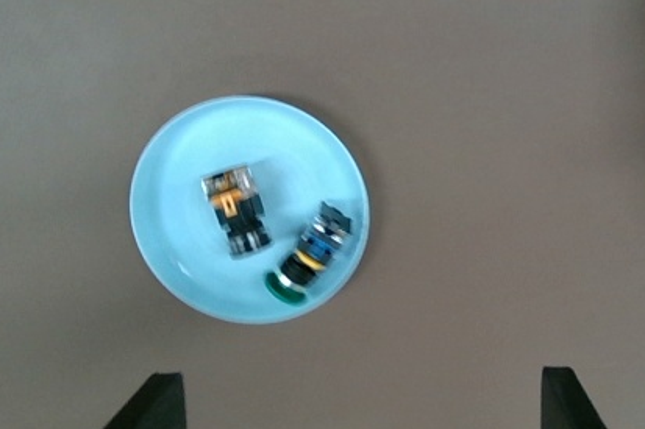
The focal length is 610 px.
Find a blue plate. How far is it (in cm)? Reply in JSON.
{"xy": [300, 164], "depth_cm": 48.1}
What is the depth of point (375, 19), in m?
0.459
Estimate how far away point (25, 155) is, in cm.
47.4
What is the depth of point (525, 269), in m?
0.509
